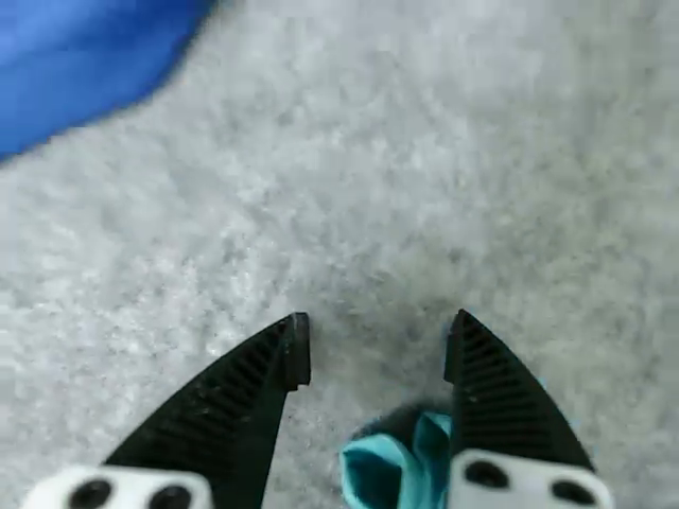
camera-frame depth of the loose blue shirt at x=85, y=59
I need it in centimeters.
10.1 centimeters or so.
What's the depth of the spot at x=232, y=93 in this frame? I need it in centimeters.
11.1 centimeters from the camera.
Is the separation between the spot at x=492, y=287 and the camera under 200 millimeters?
yes
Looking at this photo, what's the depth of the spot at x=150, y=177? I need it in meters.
That's 0.116 meters.
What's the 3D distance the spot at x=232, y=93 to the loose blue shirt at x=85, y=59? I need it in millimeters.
About 31 millimeters apart.
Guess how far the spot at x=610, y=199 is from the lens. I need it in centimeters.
It's roughly 12.1 centimeters from the lens.
